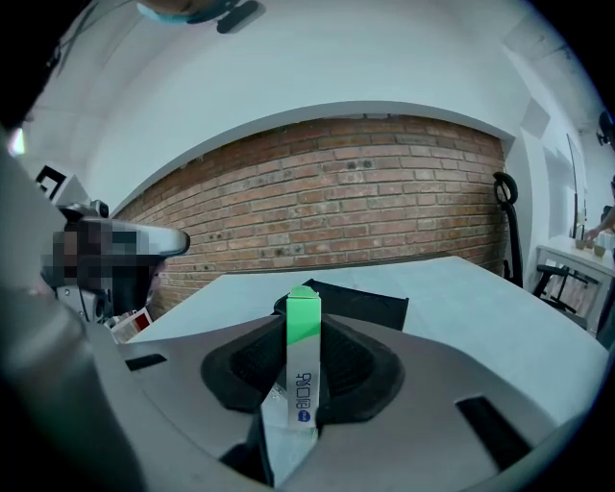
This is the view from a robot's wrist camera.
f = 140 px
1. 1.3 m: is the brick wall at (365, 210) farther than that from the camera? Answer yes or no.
No
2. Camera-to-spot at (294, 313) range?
Roughly 0.090 m
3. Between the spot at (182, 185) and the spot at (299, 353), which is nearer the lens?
The spot at (299, 353)
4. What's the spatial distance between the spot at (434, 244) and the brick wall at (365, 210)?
Roughly 0.403 m
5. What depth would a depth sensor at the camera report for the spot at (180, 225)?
Roughly 0.755 m
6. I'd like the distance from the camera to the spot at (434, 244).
Roughly 0.581 m
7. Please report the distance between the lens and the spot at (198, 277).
Roughly 0.813 m
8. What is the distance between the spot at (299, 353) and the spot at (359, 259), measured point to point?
Roughly 0.618 m
